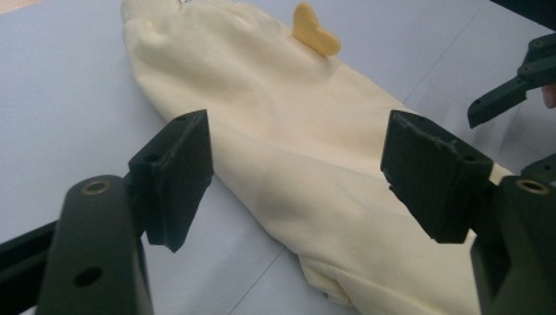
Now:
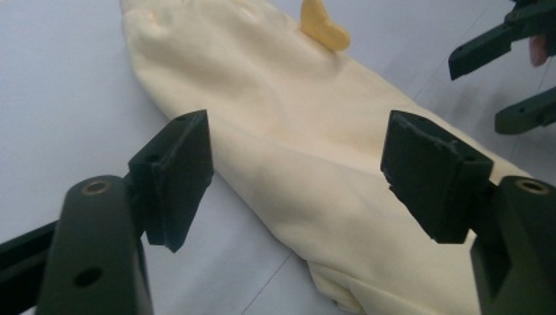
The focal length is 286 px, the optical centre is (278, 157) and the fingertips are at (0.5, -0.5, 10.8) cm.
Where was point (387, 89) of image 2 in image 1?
[377, 92]
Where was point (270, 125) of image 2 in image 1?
[265, 127]
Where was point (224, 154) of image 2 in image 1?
[220, 154]
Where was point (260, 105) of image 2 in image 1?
[255, 108]
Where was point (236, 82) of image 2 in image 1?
[232, 86]
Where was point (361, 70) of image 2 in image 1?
[352, 74]
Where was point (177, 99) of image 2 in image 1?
[175, 103]
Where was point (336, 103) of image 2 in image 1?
[327, 105]
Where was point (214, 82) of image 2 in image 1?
[210, 86]
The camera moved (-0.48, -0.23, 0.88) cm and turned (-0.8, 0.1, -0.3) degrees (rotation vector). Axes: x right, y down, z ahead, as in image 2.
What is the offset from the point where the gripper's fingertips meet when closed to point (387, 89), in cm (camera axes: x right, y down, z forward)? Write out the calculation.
In image 1: (377, 92)
Lens distortion: small
Corrected for the turn = (377, 92) rotated by (0.8, -0.1, 0.3) degrees = (377, 88)
Shift in x = 377 - 387 = -10 px
Pixels from centre = 377 - 278 = 99 px
Depth = (focal length · move right - pixels from centre · move ahead) / shift = (286 · (-0.48) - 99 · 0.88) / (-10) = (-137.28 - 87.12) / (-10) = -224.4 / (-10) = 22.4 cm
Right of the camera = (x - centre x) · depth / focal length = (387 - 278) · 22.4 / 286 = 8.5 cm
Down from the camera = (y - centre y) · depth / focal length = (89 - 157) · 22.4 / 286 = -5.3 cm
From the fingertips = (right, down, depth) - fingertips = (8.5, -5.3, 22.4) - (0.5, -0.5, 10.8) = (8.0, -4.8, 11.6) cm
Between the fingers? no
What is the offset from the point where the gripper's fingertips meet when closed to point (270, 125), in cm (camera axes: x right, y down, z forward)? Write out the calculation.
In image 1: (265, 127)
Lens distortion: small
Corrected for the turn = (265, 127) rotated by (0.8, -0.1, 0.3) degrees = (265, 123)
Shift in x = 265 - 270 = -5 px, too small to triangulate
Depth ≈ 18.5 cm
Right of the camera = (x - centre x) · depth / focal length = (270 - 278) · 18.5 / 286 = -0.5 cm
Down from the camera = (y - centre y) · depth / focal length = (125 - 157) · 18.5 / 286 = -2.1 cm
From the fingertips = (right, down, depth) - fingertips = (-0.5, -2.1, 18.5) - (0.5, -0.5, 10.8) = (-1.0, -1.6, 7.7) cm
Between the fingers? no
